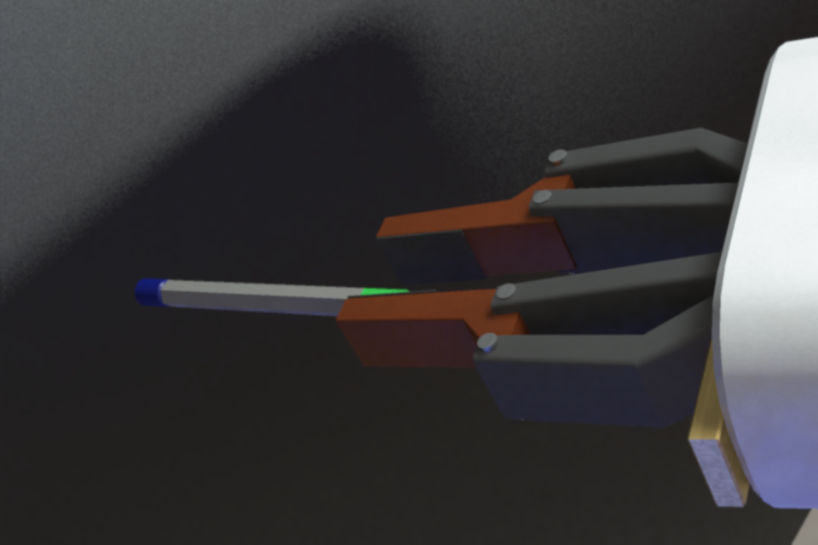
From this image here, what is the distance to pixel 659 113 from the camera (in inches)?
23.58

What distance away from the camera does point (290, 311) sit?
342 mm

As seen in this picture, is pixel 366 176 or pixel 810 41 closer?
pixel 810 41

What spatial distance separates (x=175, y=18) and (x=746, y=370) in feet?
0.67

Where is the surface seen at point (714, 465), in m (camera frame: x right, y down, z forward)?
(0.057, 0.036, 0.244)

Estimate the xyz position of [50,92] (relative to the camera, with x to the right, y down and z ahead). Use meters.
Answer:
(-0.097, -0.049, 0.354)

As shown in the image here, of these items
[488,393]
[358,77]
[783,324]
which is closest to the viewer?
[783,324]

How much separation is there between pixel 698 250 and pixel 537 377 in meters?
0.05

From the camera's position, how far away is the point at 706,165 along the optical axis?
0.993ft

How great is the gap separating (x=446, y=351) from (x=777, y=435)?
0.301ft

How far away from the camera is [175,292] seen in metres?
0.36

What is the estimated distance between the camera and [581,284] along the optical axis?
28.3cm

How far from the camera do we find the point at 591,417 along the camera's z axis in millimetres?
280

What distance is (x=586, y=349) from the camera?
0.27 meters

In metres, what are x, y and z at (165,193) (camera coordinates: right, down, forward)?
(-0.076, -0.025, 0.409)

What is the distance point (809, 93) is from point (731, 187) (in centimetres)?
2.8

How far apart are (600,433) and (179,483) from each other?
0.35 metres

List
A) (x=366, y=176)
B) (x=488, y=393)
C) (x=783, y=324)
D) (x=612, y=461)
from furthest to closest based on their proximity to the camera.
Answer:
1. (x=612, y=461)
2. (x=488, y=393)
3. (x=366, y=176)
4. (x=783, y=324)

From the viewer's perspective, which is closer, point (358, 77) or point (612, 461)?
point (358, 77)

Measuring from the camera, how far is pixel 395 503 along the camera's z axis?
65.4 cm

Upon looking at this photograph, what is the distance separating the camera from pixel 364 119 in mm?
454

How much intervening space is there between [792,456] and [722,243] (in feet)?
0.22

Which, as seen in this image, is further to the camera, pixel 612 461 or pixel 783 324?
pixel 612 461
